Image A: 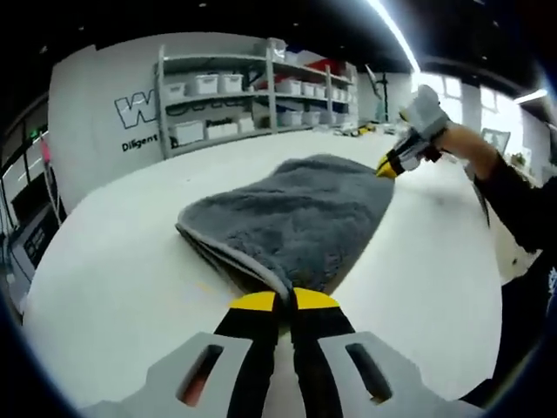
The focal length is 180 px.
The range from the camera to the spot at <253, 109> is one hundred eighteen inches.
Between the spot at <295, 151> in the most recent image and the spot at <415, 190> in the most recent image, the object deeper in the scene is the spot at <295, 151> in the most recent image.
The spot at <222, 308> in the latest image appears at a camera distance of five inches.
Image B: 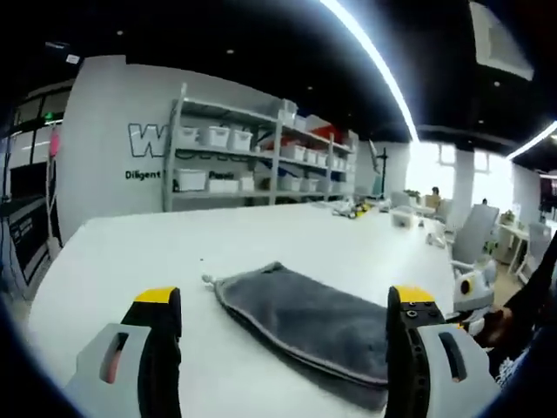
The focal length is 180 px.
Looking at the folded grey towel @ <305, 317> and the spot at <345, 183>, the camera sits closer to the folded grey towel @ <305, 317>.
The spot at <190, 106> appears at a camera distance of seventy-three inches.
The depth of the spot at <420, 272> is seventeen inches.
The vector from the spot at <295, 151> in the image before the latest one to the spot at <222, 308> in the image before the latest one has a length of twenty-three inches.
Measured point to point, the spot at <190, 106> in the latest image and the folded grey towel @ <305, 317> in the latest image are ninety-seven inches apart.
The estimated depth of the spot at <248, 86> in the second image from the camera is one hundred nine inches.
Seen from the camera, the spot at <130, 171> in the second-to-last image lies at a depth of seventy-six inches.
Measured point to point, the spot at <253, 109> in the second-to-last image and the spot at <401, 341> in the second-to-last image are one hundred thirty-eight inches apart.
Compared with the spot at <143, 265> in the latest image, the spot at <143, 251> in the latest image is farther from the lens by three inches.
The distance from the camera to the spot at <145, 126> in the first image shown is seventy-five inches.
